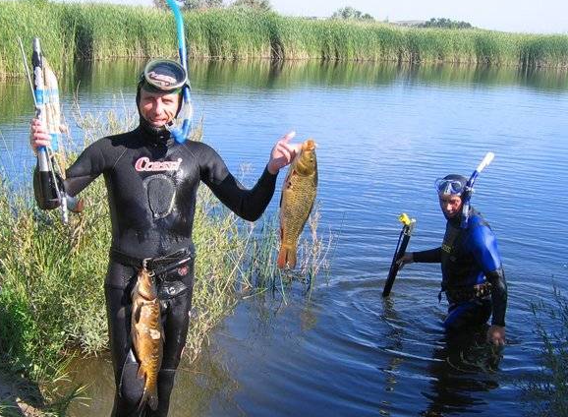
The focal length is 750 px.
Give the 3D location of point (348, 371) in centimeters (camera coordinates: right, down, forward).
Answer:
(59, 149, 691)

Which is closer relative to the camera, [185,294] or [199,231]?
[185,294]

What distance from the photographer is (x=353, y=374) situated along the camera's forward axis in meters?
6.86

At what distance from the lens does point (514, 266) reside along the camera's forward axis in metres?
10.3

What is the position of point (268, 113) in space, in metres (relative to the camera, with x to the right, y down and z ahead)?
(-0.43, -2.65, 21.04)

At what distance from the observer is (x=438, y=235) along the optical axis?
11.3 meters

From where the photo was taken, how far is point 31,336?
566 centimetres

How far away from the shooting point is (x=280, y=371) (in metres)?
6.74

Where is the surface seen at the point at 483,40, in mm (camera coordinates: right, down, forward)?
(12757, -10689, 48025)

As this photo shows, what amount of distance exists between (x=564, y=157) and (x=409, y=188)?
5991 mm

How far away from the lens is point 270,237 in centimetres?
846

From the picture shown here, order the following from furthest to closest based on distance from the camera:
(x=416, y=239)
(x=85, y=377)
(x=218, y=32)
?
(x=218, y=32), (x=416, y=239), (x=85, y=377)

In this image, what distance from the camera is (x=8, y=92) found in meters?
20.6

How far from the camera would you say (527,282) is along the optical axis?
967 cm

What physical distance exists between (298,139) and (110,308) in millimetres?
13062

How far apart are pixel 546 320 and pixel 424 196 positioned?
17.0 feet

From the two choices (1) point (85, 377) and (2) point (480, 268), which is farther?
(2) point (480, 268)

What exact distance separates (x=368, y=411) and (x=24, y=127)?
1214 cm

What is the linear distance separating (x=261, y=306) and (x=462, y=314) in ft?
6.95

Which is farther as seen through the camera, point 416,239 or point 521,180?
point 521,180

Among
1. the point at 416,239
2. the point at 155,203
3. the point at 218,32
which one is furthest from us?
the point at 218,32

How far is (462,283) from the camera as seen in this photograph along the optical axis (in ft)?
24.6

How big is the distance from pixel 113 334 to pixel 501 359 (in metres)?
4.41
